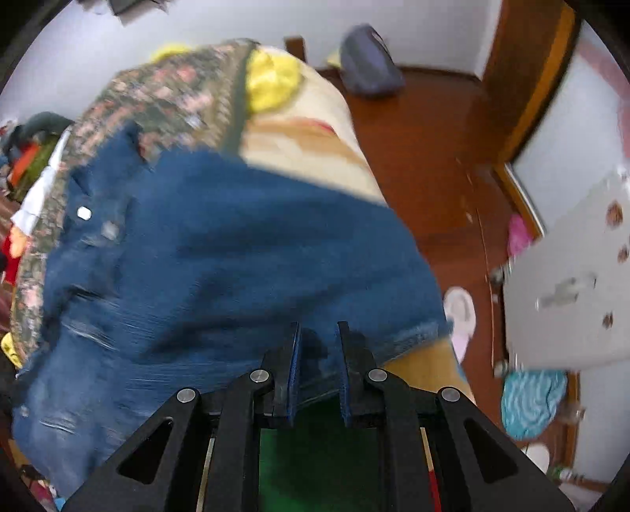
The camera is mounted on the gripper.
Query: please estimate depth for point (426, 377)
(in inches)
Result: 6.1
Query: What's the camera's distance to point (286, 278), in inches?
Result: 5.1
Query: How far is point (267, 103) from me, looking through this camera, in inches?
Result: 12.6
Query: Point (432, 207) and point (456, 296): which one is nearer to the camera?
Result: point (456, 296)
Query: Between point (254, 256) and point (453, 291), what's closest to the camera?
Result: point (254, 256)
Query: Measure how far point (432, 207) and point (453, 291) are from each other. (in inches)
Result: 13.2
